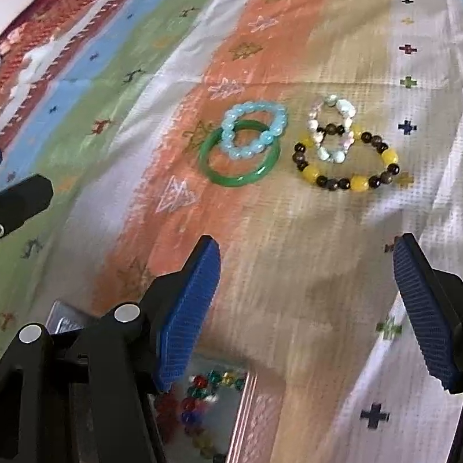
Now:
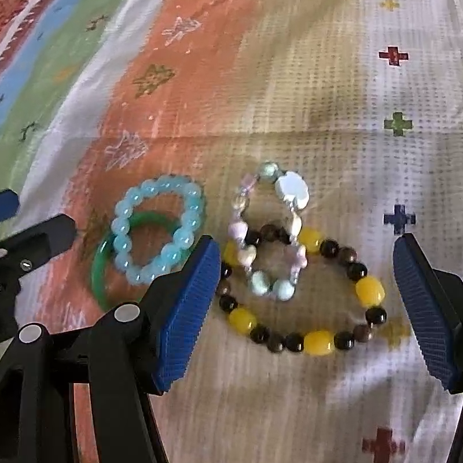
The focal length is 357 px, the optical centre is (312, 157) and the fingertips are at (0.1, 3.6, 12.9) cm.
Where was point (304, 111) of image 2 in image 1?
[352, 73]
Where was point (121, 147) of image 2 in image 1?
[222, 87]
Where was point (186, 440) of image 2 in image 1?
[260, 252]
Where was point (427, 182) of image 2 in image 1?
[424, 111]
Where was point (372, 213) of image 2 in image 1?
[392, 122]
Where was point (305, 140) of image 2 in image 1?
[353, 86]
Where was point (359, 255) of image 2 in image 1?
[383, 139]
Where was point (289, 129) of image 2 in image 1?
[343, 81]
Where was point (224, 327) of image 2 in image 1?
[297, 180]
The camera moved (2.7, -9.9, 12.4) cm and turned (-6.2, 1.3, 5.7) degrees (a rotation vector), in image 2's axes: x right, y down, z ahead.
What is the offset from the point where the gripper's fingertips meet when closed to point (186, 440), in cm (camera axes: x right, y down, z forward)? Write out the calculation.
Match in image 1: (260, 252)
Lens distortion: too large to triangulate
Estimated depth ≈ 13.1 cm
Right of the camera ≈ -6.5 cm
Down from the camera ≈ 14.5 cm
Offset = (right, down, depth) − fingertips = (-6.5, 14.5, 13.1) − (0.1, 3.6, 12.9) = (-6.6, 10.9, 0.2) cm
Between the fingers? no
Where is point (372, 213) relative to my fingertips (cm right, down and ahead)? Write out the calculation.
Match in image 1: (392, 122)
Lens distortion: small
Without the rotation = (392, 122) rotated by (6.2, -1.3, -5.7) degrees = (379, 75)
Shift in y = 75 − 213 = -138 px
Pixels from centre = 75 − 157 = -82 px
Depth = (focal length × move down − pixels from centre × move ahead) ÷ shift = (357 × (-9.9) − (-82) × 12.4) ÷ (-138) = (-3534.3 − (-1016.8)) ÷ (-138) = -2517.5 ÷ (-138) = 18.2 cm
Right of the camera = (x − centre x) × depth ÷ focal length = (372 − 312) × 18.2 ÷ 357 = 3.1 cm
Down from the camera = (y − centre y) × depth ÷ focal length = (213 − 157) × 18.2 ÷ 357 = 2.9 cm
Offset = (right, down, depth) − fingertips = (3.1, 2.9, 18.2) − (0.1, 3.6, 12.9) = (3.0, -0.7, 5.3) cm
Between the fingers? no
